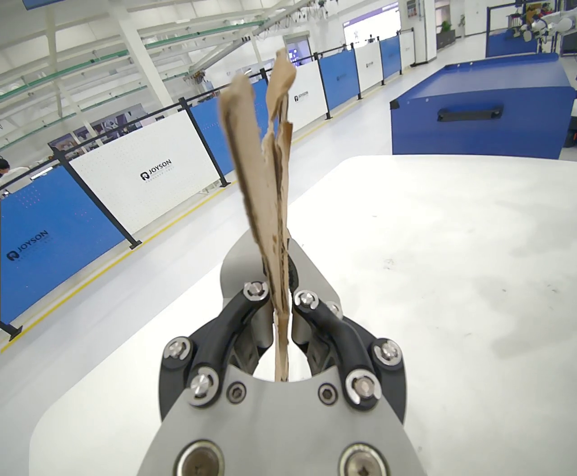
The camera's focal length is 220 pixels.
Q: Quick one: depth of the spot at (176, 123) in m? No need to be exact. Tell me briefly.
A: Maybe 2.4 meters.
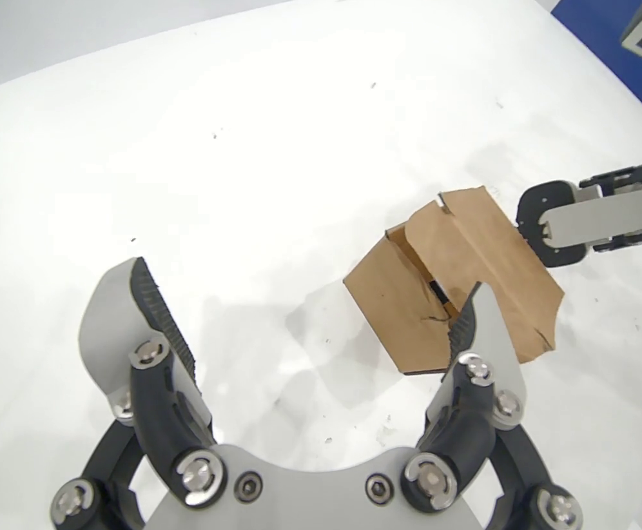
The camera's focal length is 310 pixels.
Q: Quick one: depth of the spot at (325, 2) in m? No need to be exact. Tell me briefly.
A: Maybe 0.4 meters.
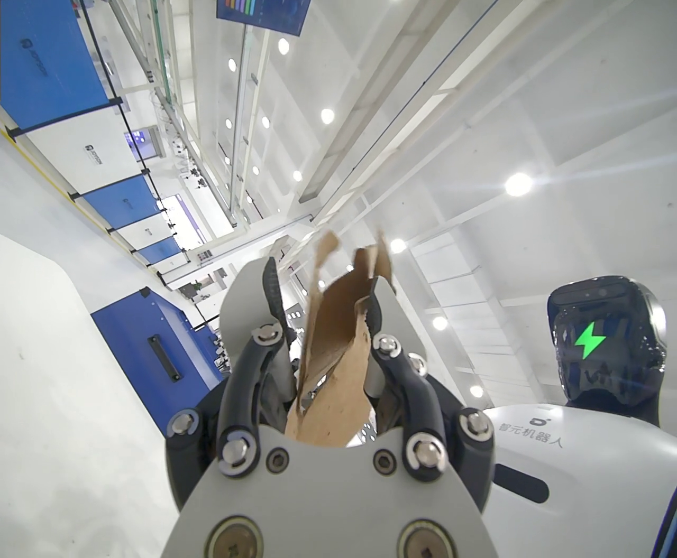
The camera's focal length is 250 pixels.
Q: Quick one: depth of the spot at (592, 357) in m? No need to be exact. Tell me briefly.
A: Maybe 0.4 meters.
